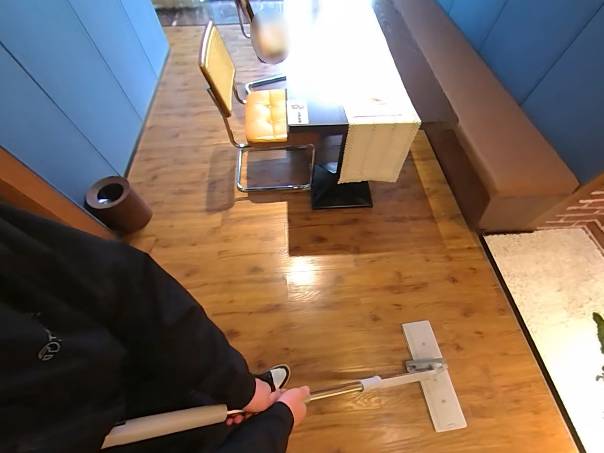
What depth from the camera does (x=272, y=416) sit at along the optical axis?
0.473 m

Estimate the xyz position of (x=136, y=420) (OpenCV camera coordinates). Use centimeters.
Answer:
(-23.4, 27.4, 36.6)

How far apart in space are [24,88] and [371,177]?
1.652 meters

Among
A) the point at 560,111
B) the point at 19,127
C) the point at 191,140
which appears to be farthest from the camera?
the point at 191,140

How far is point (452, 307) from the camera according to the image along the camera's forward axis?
4.372 ft

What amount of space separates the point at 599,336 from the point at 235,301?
5.784 feet

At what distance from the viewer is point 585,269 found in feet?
4.498

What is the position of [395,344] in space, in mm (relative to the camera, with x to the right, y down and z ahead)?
(450, 572, 1253)

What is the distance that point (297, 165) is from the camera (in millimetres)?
1806

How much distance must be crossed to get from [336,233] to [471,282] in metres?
0.767

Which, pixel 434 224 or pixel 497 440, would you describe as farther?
pixel 434 224

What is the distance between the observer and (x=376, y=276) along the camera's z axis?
1421mm

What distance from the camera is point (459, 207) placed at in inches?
62.51

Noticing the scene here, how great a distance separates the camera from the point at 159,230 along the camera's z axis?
60.25 inches

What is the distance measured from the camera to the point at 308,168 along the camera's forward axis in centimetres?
175.9

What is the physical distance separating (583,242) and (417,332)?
1.097 m

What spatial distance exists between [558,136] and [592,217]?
504 mm

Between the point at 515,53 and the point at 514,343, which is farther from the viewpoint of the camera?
the point at 515,53

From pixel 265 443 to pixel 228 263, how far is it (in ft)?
3.622

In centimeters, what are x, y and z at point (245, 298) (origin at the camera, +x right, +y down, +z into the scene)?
(-29.5, 37.9, 136.7)

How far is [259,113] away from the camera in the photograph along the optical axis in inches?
59.29

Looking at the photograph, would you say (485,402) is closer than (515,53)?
Yes

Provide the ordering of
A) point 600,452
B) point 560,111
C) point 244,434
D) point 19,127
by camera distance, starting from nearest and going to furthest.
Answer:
point 244,434 → point 600,452 → point 19,127 → point 560,111
